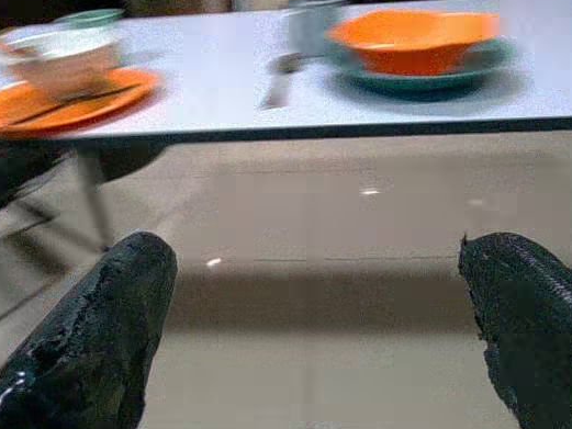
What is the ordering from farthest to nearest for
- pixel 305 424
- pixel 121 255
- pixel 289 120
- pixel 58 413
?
1. pixel 305 424
2. pixel 289 120
3. pixel 121 255
4. pixel 58 413

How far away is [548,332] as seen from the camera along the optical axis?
0.071m

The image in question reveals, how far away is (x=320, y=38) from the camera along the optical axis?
60.3cm

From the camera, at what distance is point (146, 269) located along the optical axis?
0.082 meters

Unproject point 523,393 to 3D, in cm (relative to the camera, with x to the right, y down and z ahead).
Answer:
(4.2, 3.1, 7.8)

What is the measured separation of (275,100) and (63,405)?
0.459 metres

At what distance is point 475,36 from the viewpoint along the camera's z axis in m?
0.501

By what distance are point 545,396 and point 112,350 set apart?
0.227 feet

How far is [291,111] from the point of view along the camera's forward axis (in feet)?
1.530

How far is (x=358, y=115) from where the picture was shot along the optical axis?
1.473 feet

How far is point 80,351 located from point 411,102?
457 millimetres

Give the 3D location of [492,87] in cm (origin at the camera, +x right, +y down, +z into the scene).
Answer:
(23.0, -14.2, 49.0)

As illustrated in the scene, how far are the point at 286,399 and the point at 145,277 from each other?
915mm

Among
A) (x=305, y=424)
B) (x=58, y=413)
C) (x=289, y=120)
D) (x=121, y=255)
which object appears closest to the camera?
(x=58, y=413)

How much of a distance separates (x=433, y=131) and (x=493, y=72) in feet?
0.534

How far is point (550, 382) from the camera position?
0.232 feet

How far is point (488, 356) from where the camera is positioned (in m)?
0.092

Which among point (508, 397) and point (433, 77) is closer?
point (508, 397)

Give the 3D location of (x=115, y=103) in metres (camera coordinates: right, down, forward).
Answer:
(-0.193, -0.126, 0.501)

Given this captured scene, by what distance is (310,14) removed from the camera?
58.6cm

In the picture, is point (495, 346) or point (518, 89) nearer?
point (495, 346)

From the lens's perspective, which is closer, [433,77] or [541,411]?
[541,411]

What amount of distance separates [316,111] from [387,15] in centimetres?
19.5
